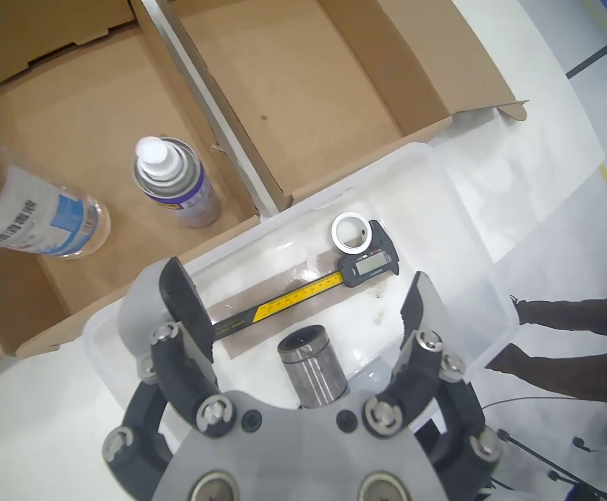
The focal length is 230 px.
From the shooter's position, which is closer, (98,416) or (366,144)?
(98,416)

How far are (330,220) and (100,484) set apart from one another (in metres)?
0.368

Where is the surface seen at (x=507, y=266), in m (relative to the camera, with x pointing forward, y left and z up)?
(1.164, -1.129, -0.040)

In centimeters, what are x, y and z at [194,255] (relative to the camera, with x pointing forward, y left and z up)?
(15.5, 7.1, 0.2)

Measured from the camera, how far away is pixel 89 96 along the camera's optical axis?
22.4 centimetres

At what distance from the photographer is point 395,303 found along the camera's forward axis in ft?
0.907

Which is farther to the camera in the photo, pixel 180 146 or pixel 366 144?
pixel 366 144

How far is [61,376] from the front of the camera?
0.659 ft

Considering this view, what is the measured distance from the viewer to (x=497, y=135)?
33.9cm

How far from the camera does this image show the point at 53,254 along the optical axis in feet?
0.572

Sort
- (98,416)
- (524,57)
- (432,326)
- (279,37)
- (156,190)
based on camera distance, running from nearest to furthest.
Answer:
(432,326), (156,190), (98,416), (279,37), (524,57)

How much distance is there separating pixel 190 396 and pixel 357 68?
1.286 feet

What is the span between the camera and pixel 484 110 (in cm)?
33.8

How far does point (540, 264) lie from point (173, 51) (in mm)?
1836

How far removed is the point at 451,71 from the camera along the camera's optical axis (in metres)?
0.261

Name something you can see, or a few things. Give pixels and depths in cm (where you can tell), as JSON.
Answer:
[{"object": "bottle", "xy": [47, 216]}, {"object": "steel cylinder", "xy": [313, 369], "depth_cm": 18.6}, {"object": "metal ring", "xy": [349, 232]}, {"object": "caliper", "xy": [304, 295], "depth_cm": 24.4}, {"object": "clear tub", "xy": [474, 246]}, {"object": "spray can", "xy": [178, 187], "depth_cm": 14.4}]

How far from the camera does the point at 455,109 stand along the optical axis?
23.9cm

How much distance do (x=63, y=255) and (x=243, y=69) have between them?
273 mm
